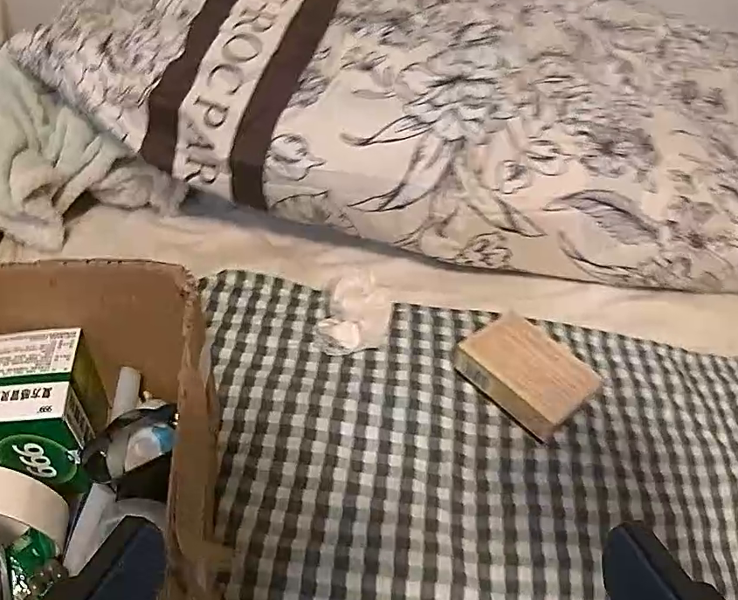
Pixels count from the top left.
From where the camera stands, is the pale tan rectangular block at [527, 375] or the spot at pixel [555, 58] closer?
the pale tan rectangular block at [527, 375]
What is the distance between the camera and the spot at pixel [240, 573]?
30.4 cm
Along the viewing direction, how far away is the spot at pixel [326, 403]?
41.4 cm
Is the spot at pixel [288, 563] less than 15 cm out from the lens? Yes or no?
no
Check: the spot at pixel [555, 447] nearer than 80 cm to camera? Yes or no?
yes
